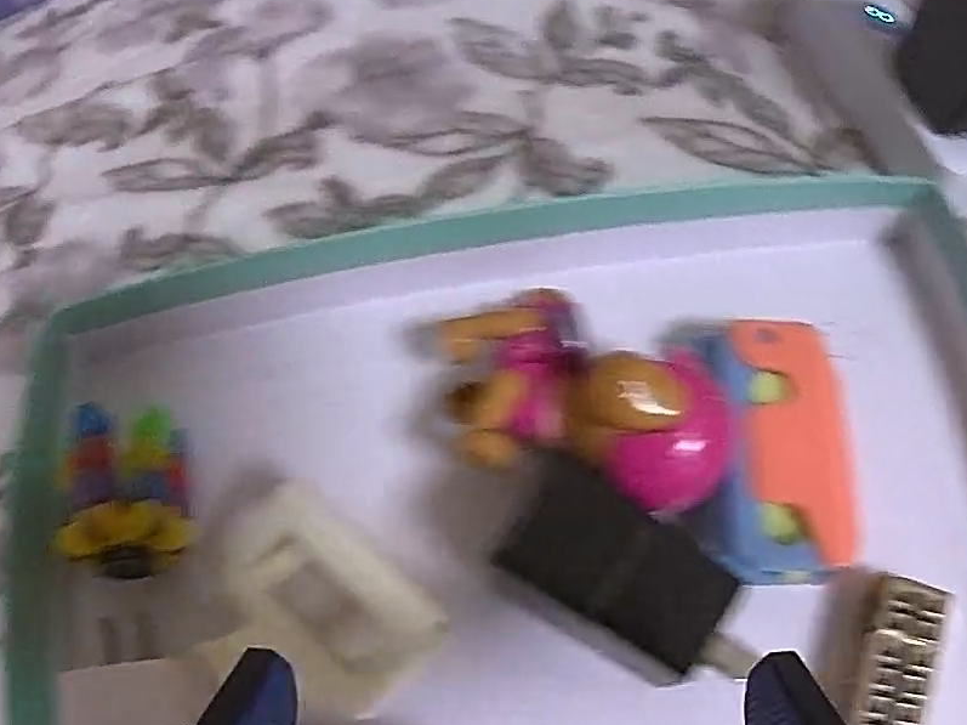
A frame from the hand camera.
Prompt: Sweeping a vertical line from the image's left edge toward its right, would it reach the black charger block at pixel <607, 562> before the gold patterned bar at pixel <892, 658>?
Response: yes

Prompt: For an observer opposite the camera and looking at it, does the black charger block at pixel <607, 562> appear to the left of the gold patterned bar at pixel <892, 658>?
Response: no

